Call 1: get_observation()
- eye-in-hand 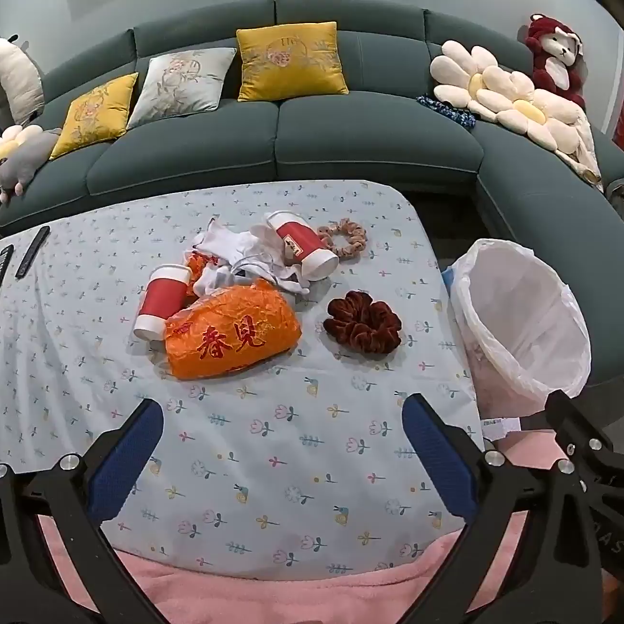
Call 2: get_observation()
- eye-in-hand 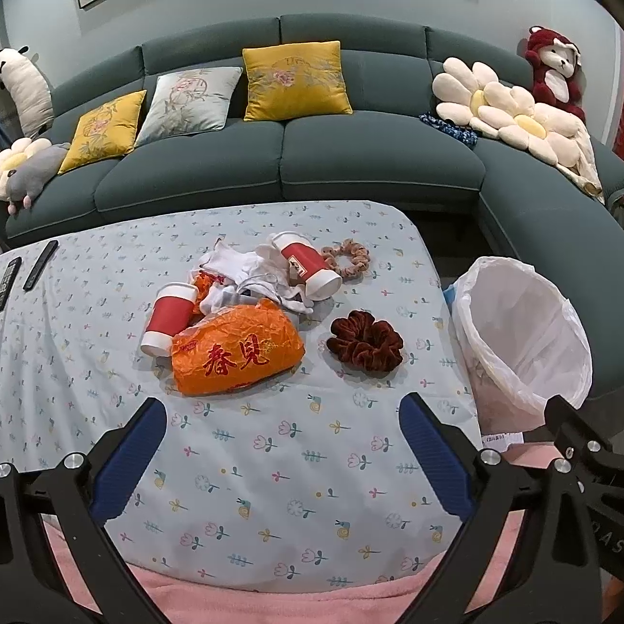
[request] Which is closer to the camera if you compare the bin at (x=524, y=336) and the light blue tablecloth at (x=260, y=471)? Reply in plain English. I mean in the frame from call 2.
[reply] The light blue tablecloth is nearer.
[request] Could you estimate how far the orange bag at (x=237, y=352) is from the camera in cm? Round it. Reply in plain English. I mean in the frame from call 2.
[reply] Estimated at 30 centimetres.
